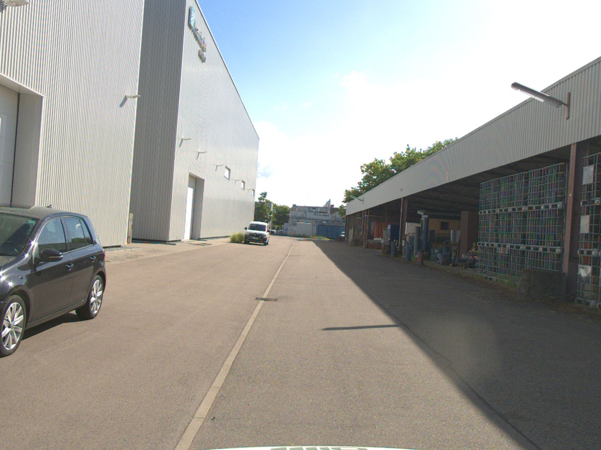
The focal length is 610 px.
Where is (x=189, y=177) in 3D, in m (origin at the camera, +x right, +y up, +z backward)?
(-7.22, 2.96, -39.35)

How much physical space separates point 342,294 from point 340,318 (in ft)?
13.8

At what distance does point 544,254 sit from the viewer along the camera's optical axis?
1734 cm

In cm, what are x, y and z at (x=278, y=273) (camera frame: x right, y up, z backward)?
(-75, -162, -2128)

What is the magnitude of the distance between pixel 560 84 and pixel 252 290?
32.7 ft

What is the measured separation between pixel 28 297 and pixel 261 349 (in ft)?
9.51

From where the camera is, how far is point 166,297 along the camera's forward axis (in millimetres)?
11893

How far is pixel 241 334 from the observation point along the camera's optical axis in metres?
8.94

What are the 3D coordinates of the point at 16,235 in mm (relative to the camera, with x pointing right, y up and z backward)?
(-4082, -149, -8658)

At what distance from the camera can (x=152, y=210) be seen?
34821mm

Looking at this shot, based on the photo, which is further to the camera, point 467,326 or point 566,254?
point 566,254

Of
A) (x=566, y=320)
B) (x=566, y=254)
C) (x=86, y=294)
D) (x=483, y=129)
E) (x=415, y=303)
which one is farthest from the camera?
(x=483, y=129)

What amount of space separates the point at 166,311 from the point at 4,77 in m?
8.41

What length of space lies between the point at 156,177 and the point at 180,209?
3.17 meters

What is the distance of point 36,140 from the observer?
55.6ft

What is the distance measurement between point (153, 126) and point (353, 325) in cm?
2746

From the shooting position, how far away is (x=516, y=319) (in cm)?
1163

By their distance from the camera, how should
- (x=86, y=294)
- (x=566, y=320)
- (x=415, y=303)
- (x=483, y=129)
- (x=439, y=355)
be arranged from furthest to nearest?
(x=483, y=129), (x=415, y=303), (x=566, y=320), (x=86, y=294), (x=439, y=355)

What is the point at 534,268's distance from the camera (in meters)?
15.8

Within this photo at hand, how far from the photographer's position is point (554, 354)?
8066 millimetres

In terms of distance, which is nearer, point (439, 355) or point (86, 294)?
point (439, 355)

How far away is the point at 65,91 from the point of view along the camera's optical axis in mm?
18445

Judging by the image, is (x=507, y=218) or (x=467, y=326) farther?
(x=507, y=218)
